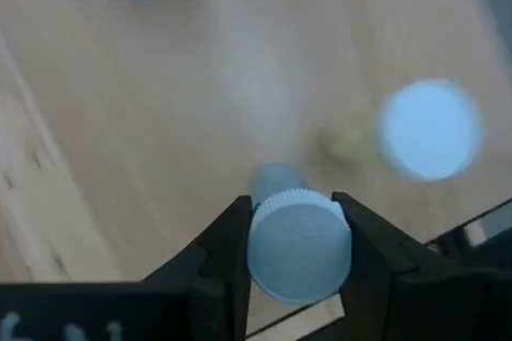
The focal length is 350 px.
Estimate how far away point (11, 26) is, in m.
0.28
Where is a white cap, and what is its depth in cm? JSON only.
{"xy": [298, 244], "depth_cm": 8.2}
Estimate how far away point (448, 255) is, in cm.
31.3
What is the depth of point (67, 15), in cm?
28.1
